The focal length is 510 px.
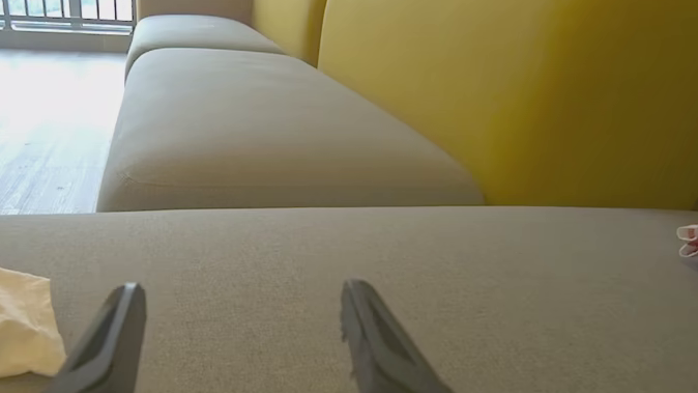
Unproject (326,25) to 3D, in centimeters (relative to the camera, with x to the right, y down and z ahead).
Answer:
(-7.7, -53.7, 168.5)

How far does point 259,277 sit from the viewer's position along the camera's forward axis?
374 mm

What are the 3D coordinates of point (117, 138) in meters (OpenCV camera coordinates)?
(-0.385, -0.101, 0.810)

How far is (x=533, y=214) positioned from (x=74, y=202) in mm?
1162

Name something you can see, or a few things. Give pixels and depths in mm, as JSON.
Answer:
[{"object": "yellow backrest", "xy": [542, 55], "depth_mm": 809}]

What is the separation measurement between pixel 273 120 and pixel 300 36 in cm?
110.8

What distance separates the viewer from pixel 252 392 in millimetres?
266

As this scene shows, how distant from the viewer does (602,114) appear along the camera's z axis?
79.8 centimetres

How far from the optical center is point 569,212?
628 millimetres

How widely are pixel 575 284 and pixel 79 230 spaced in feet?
1.360

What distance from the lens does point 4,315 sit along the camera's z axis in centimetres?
25.5

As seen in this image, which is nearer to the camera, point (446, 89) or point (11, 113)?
point (446, 89)

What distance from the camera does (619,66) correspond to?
2.550 feet

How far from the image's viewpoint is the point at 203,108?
0.913 meters

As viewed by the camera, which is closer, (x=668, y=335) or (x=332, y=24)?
(x=668, y=335)

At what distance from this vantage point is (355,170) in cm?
75.9

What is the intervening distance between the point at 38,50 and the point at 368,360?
157.46 inches
